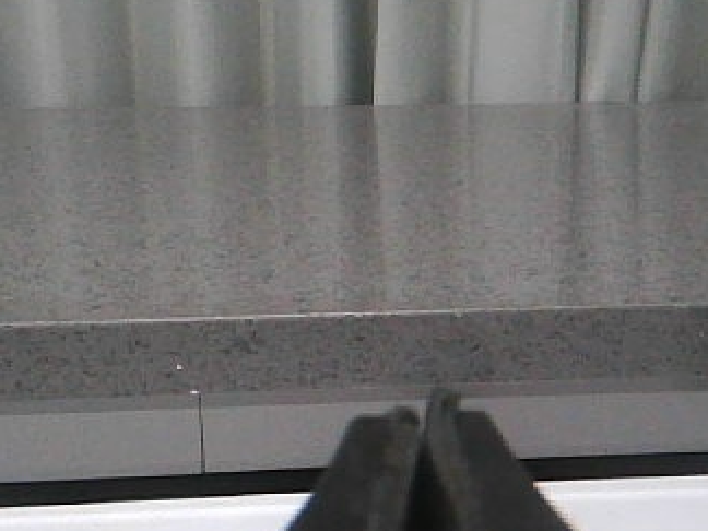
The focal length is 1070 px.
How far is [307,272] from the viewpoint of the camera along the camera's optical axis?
0.57m

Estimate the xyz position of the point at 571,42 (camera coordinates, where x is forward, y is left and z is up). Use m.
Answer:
(1.107, -0.226, 0.232)

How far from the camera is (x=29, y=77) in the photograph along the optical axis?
3.626 ft

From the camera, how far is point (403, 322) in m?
0.51

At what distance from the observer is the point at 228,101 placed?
3.669ft

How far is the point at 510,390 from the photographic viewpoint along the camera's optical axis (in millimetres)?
523

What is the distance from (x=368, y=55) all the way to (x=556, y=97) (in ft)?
0.66

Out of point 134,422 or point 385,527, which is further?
point 134,422

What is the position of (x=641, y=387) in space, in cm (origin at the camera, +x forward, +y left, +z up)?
(52.5, -14.1, -6.0)

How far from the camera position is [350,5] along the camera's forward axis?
3.592 ft

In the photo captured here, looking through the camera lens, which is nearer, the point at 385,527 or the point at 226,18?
the point at 385,527

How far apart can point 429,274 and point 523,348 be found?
74mm

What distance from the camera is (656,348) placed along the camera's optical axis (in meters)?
0.52

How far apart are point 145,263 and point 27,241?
88 mm

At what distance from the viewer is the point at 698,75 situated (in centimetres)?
116.0

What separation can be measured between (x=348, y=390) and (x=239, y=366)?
2.10 inches

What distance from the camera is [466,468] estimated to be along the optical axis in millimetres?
97

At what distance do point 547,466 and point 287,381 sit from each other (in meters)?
0.14

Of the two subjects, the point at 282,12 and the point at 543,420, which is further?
the point at 282,12

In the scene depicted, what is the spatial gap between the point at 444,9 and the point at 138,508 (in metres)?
0.72

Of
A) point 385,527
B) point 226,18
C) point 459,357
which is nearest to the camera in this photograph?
point 385,527

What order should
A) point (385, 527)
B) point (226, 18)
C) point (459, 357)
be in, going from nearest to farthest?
point (385, 527)
point (459, 357)
point (226, 18)

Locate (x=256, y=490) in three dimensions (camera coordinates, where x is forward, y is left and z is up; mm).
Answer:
(543, 48, -112)
